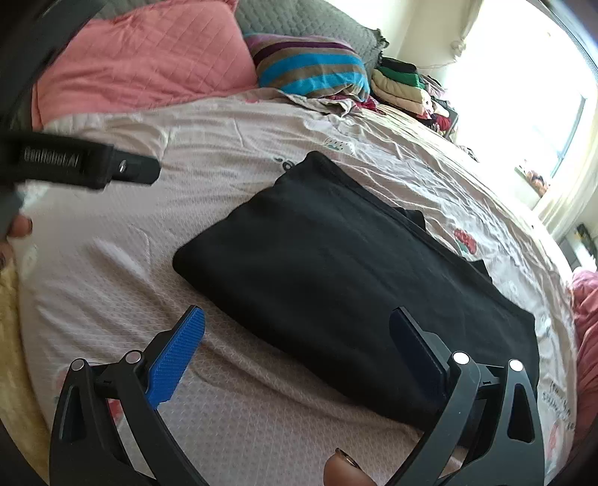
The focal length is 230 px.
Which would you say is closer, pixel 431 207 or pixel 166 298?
pixel 166 298

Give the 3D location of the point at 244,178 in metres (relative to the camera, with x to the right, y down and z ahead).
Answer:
(-0.062, -0.078, 0.258)

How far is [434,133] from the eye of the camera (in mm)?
1188

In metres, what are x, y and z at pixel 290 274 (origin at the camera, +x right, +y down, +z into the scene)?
(-0.004, 0.019, 0.147)

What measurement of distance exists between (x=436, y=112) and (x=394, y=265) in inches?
79.84

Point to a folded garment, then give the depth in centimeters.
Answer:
(347,284), 15.1 centimeters

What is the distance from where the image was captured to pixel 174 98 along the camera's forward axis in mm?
424

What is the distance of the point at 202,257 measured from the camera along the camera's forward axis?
5.51 inches

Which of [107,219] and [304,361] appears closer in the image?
[304,361]

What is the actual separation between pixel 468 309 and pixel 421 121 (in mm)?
1773

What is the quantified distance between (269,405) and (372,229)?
0.179 meters

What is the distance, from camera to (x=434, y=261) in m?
0.224

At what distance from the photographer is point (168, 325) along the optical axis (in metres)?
0.121

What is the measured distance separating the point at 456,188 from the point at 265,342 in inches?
21.92

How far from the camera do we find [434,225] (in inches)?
12.30

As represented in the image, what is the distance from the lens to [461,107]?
169.6 centimetres

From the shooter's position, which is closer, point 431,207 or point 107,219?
point 107,219

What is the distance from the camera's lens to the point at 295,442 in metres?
0.094
